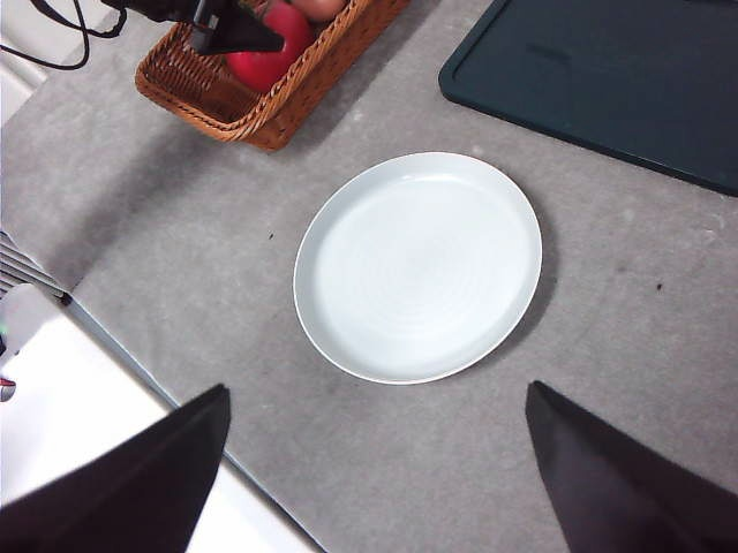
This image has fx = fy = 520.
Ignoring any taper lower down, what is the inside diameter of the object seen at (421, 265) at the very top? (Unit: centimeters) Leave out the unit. 18
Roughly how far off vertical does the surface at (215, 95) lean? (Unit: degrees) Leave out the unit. 86
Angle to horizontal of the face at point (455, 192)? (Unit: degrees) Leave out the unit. 5
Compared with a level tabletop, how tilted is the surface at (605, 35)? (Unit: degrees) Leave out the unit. 0
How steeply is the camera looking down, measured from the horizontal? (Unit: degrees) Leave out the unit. 57
